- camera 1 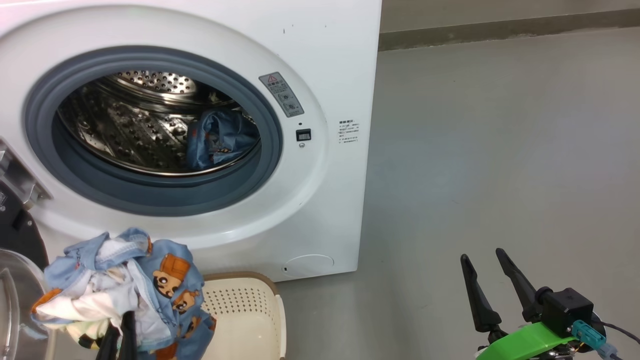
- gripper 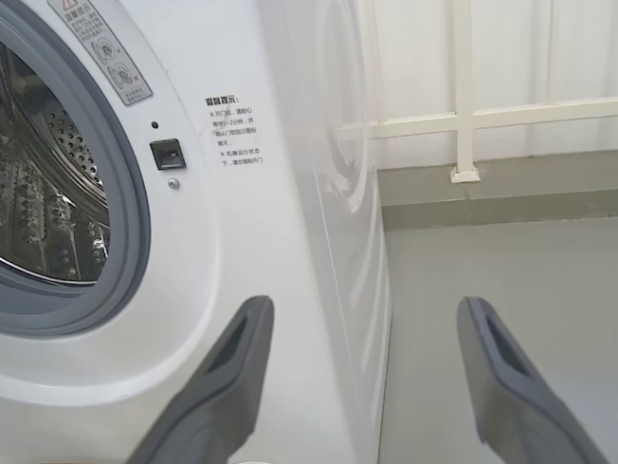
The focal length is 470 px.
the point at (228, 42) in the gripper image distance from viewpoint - 285 millimetres
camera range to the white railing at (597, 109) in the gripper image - 976 millimetres
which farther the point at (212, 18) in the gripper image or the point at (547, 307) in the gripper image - The point at (547, 307) in the gripper image
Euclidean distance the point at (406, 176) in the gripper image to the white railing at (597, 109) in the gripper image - 466 millimetres
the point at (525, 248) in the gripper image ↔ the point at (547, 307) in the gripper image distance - 204 millimetres
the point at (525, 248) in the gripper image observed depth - 944 millimetres
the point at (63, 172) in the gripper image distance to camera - 800 millimetres
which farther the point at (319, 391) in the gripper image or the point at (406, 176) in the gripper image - The point at (406, 176) in the gripper image
